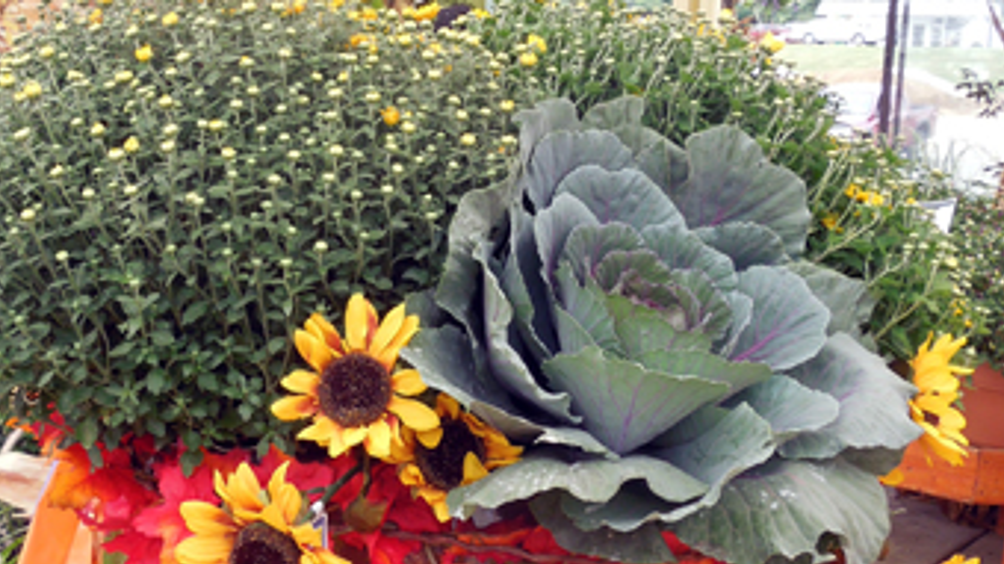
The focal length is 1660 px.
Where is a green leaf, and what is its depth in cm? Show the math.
Position in the image: (792, 518)
Edge pixels: (674, 530), (887, 506)
Apparent size = √((887 - 674)² + (530 - 506)²) = 214 px
Actual size ≈ 13.0 cm
Distance from the camera = focal length · actual size / apparent size = 1660 · 13.0 / 214 = 100.8 cm
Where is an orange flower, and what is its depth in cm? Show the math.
Position in the image: (355, 382)
Edge pixels: (346, 450), (361, 296)
Apparent size = √((361 - 346)² + (450 - 296)²) = 155 px
Actual size ≈ 9.7 cm
Distance from the camera = focal length · actual size / apparent size = 1660 · 9.7 / 155 = 103.9 cm
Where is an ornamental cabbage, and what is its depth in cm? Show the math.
Position in the image: (665, 352)
Edge pixels: (494, 187), (872, 553)
Apparent size = √((872 - 494)² + (553 - 187)²) = 526 px
Actual size ≈ 33.6 cm
Distance from the camera = focal length · actual size / apparent size = 1660 · 33.6 / 526 = 106.0 cm
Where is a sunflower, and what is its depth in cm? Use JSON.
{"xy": [261, 562], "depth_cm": 104.3}
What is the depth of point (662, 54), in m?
1.300
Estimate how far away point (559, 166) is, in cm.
113.5
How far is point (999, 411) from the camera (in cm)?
266.8
